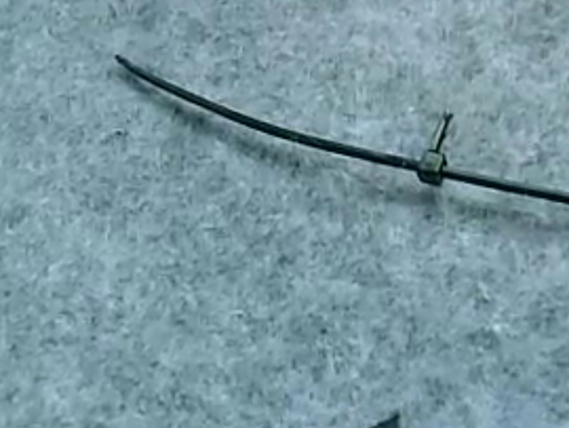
hey which is further back, the spot at (422, 370) or the spot at (43, 66)
[A] the spot at (422, 370)
[B] the spot at (43, 66)
[B]
From the spot at (266, 245), how far is the spot at (411, 277)?
[A] 0.06 m
[B] 0.11 m
[C] 0.03 m
[D] 0.22 m
[C]
Please tell me the depth of the spot at (197, 184) as seen from the camera.
[A] 0.19 m
[B] 0.13 m
[C] 0.09 m
[D] 0.06 m
[A]
How far away from the viewer does the spot at (411, 277) sit?
[A] 0.17 m
[B] 0.36 m
[A]
I'd like the distance from the camera to the spot at (36, 264).
[A] 0.38 m
[B] 0.20 m
[B]
In this picture, how far from the camera is the spot at (350, 418)?
[A] 0.16 m
[B] 0.30 m
[C] 0.09 m
[A]
What distance is the spot at (266, 245) from the camera at?
[A] 0.29 m
[B] 0.11 m
[C] 0.18 m
[C]
